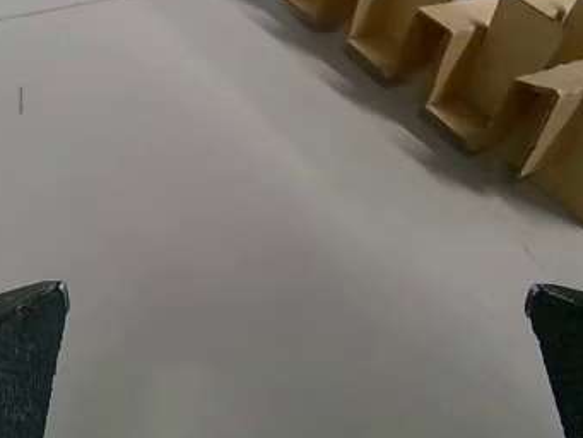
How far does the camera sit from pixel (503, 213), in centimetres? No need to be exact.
around 21 centimetres
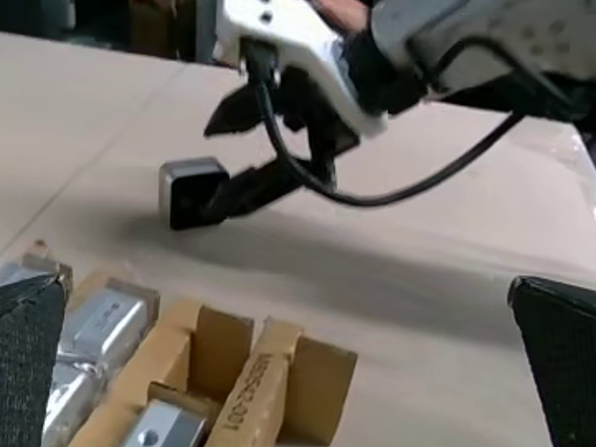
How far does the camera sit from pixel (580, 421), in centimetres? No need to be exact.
around 9 centimetres
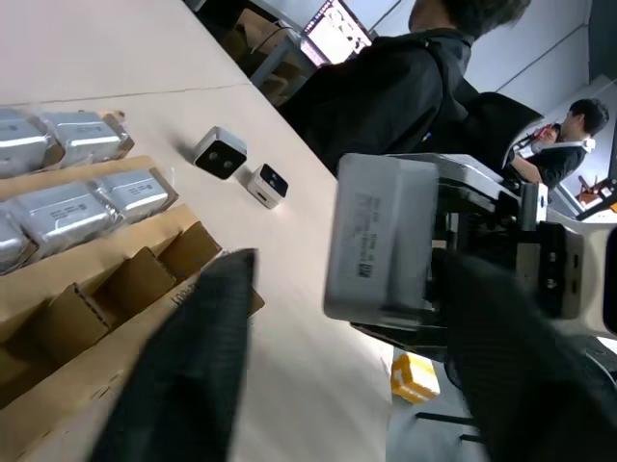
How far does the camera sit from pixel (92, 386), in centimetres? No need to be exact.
around 14 centimetres
